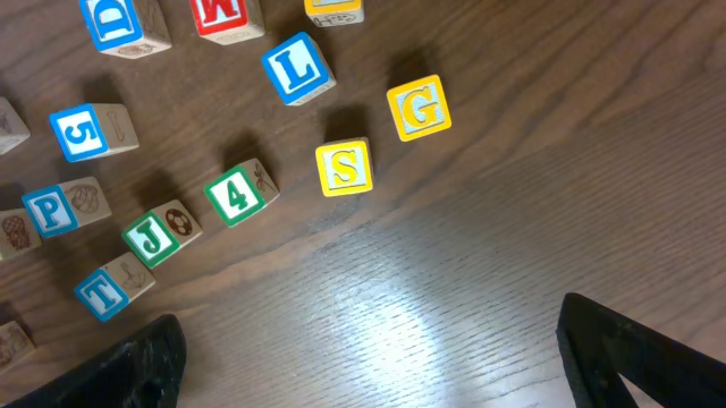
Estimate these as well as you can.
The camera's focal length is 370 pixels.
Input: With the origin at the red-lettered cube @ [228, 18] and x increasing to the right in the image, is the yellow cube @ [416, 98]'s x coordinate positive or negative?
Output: positive
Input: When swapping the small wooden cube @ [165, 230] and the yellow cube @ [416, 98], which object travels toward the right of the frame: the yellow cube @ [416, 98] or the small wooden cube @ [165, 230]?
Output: the small wooden cube
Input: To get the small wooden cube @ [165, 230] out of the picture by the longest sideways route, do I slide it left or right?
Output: right
